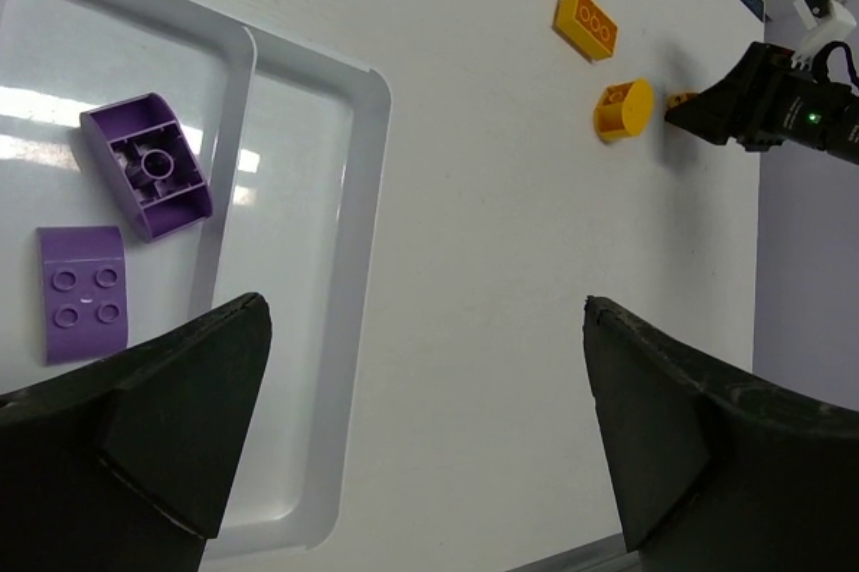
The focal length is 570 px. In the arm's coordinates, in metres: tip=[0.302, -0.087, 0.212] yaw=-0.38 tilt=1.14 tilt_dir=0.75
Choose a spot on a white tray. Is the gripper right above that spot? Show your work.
White tray: at (284, 120)
Going straight down, the gripper lands at: (182, 296)
Offset right in the image ~ 0.052 m
Offset up in the image ~ 0.104 m
Image right, in the arm's axes = (cos(yaw), sin(yaw)) = (cos(-0.38), sin(-0.38)) = (0.929, -0.371)
Image up, in the arm's axes = (-sin(yaw), cos(yaw)) = (0.371, 0.929)
Move = offset right * image right + offset up * image up = 0.052 * (0.929, -0.371) + 0.104 * (0.371, 0.929) = (0.087, 0.077) m
Goal = tip + move = (0.302, -0.087) + (0.087, 0.077) = (0.389, -0.010) m
Length of the move = sqrt(0.087**2 + 0.077**2) = 0.116 m
Lined up (within 0.02 m)? 0.116 >= 0.02, so no
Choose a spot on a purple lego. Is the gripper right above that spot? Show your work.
Purple lego: at (149, 167)
Going straight down, the gripper lands at: (182, 296)
Offset right in the image ~ -0.030 m
Offset up in the image ~ 0.058 m
Image right, in the arm's axes = (cos(yaw), sin(yaw)) = (cos(-0.38), sin(-0.38)) = (0.929, -0.371)
Image up, in the arm's axes = (-sin(yaw), cos(yaw)) = (0.371, 0.929)
Move = offset right * image right + offset up * image up = -0.030 * (0.929, -0.371) + 0.058 * (0.371, 0.929) = (-0.006, 0.065) m
Goal = tip + move = (0.302, -0.087) + (-0.006, 0.065) = (0.296, -0.022) m
Length of the move = sqrt((-0.006)**2 + 0.065**2) = 0.065 m
Lined up (within 0.02 m)? 0.065 >= 0.02, so no
